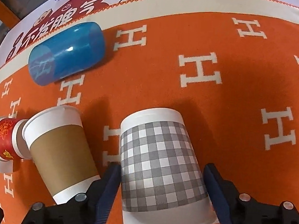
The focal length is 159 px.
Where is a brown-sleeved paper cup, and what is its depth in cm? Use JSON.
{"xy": [62, 149], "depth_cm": 11.5}
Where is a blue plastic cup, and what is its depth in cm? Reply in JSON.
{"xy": [67, 53], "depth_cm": 15.1}
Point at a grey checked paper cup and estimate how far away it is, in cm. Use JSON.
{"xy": [161, 169], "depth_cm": 9.3}
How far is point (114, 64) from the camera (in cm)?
18.7
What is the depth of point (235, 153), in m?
0.143
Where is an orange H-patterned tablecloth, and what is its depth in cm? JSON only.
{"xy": [246, 58], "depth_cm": 16.3}
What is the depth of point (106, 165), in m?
0.160
